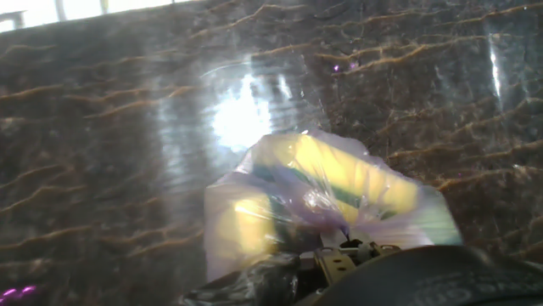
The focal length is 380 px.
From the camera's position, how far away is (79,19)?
15.54 inches

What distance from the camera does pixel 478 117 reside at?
0.414m

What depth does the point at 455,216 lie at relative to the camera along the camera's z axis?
412 millimetres

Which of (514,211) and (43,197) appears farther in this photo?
(514,211)

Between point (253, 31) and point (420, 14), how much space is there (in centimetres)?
17.9

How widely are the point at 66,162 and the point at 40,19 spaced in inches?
5.87

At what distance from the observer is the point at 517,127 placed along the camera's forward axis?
417 millimetres

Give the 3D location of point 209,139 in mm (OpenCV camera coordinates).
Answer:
(-71, -16, 400)

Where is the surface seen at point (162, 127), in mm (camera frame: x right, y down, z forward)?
(-118, -29, 397)

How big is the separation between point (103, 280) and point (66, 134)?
0.152 metres

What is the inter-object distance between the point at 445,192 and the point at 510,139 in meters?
0.092

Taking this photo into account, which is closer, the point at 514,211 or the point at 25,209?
the point at 25,209

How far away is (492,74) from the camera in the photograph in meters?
0.416

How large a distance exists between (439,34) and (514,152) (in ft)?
0.493

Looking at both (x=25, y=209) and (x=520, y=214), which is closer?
(x=25, y=209)

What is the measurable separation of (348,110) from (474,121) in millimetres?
137

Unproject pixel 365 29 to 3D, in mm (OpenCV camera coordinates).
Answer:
(93, -134, 408)

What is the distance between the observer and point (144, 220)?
0.395 metres

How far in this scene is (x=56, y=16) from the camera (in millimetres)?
394

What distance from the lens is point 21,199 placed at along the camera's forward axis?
1.274 feet

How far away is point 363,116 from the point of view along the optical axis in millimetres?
408
